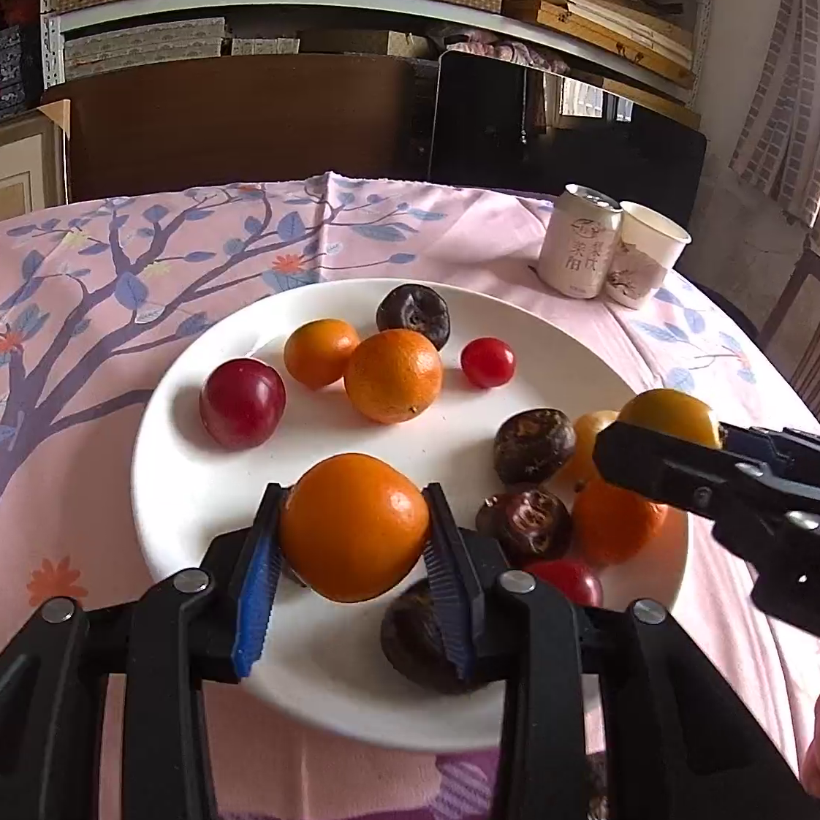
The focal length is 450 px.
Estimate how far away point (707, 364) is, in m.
0.298
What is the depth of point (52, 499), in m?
0.179
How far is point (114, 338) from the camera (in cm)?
26.6
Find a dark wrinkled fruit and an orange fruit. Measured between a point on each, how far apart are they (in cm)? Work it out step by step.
Dark wrinkled fruit: at (413, 306), depth ≈ 25.5 cm
Orange fruit: at (356, 520), depth ≈ 9.6 cm
Difference in the image plane ≈ 8.3 cm
Depth difference = 25.5 - 9.6 = 15.9 cm
Distance = √(difference in the image plane² + depth difference²) = √(8.3² + 15.9²) = 17.9 cm
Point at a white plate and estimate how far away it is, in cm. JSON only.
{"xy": [323, 669], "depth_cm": 13.3}
